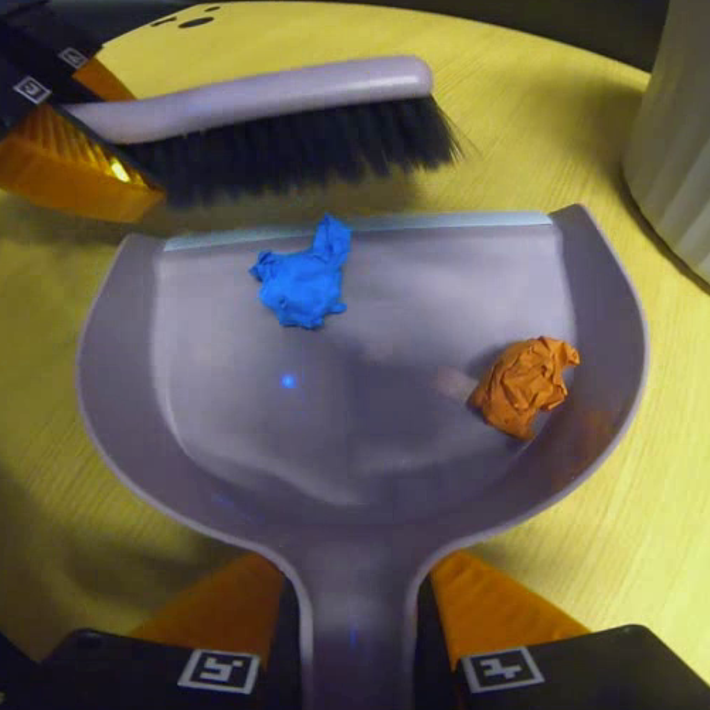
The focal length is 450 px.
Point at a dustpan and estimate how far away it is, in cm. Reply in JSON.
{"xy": [235, 387], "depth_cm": 17.3}
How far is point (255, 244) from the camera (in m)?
0.195
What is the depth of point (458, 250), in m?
0.181
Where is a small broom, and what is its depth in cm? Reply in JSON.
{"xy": [275, 122], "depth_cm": 13.7}
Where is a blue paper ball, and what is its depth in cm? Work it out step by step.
Position in the image: (302, 278)
Edges: (263, 304), (346, 260)
Apparent size = sqrt((346 - 263)^2 + (304 - 260)^2) = 94 px
Real size: about 3.9 cm
Depth = focal length * real size / apparent size = 450 * 3.9 / 94 = 18.7 cm
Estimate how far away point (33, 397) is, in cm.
17.3
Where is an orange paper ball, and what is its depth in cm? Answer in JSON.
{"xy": [525, 384], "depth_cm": 15.0}
